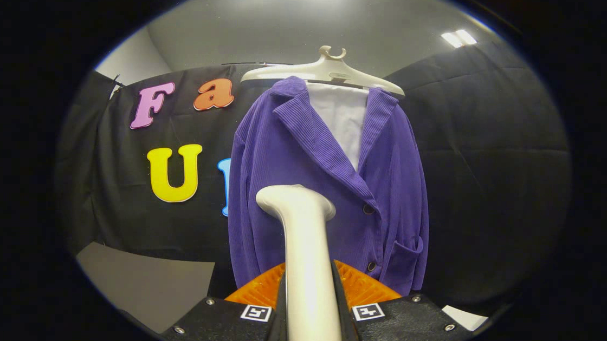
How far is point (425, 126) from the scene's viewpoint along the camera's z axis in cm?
70.1

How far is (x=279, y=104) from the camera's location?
0.903 feet

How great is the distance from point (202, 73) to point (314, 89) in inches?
37.98

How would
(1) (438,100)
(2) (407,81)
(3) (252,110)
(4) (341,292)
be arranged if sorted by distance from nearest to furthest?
(4) (341,292), (3) (252,110), (1) (438,100), (2) (407,81)

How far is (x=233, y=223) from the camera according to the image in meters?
0.254

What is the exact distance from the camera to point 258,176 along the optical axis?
9.86 inches

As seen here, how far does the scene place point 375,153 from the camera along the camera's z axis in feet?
0.938

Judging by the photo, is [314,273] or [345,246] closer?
[314,273]

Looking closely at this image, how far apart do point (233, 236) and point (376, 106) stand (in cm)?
36.1

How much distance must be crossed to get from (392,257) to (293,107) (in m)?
0.348

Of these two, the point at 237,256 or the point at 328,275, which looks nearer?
the point at 328,275

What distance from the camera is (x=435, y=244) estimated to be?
1.882ft

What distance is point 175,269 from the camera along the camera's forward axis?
0.831 ft

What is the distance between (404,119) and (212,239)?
95.9 cm

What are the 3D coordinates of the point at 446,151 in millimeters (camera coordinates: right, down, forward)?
(619, -114, 587)

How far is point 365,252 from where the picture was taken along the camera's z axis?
25.8 centimetres

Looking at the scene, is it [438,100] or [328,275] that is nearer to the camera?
[328,275]

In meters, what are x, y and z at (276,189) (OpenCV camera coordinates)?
(-0.029, 0.023, 0.186)

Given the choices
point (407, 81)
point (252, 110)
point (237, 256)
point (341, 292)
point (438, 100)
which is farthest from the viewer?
point (407, 81)

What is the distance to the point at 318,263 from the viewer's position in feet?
0.340

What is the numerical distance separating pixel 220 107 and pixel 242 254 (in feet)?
2.901

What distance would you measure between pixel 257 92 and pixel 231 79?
204 millimetres

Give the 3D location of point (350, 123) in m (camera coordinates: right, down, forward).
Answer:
(0.083, -0.099, 0.305)
